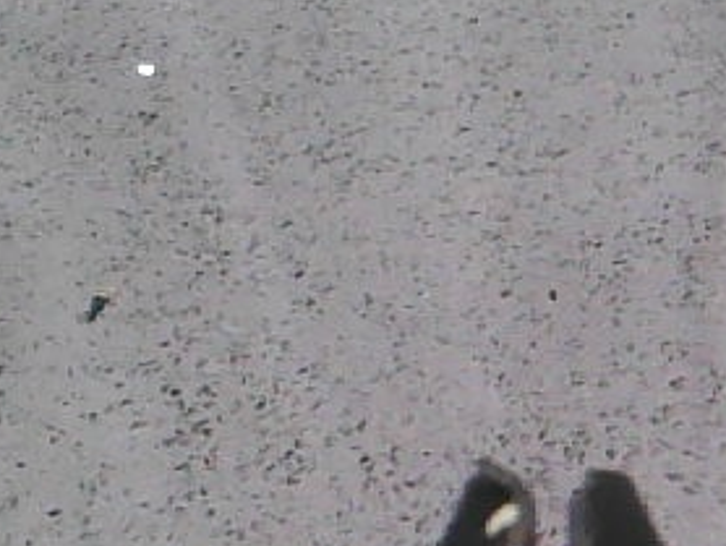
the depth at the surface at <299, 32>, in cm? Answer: 39.1 centimetres
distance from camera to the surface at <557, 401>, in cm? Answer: 27.9 centimetres
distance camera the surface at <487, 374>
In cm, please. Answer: 28.7 centimetres
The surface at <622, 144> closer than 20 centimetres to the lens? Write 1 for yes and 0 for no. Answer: 0
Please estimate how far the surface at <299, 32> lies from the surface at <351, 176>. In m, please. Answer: 0.070 metres
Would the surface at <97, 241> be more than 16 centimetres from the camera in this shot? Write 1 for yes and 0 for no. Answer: 1
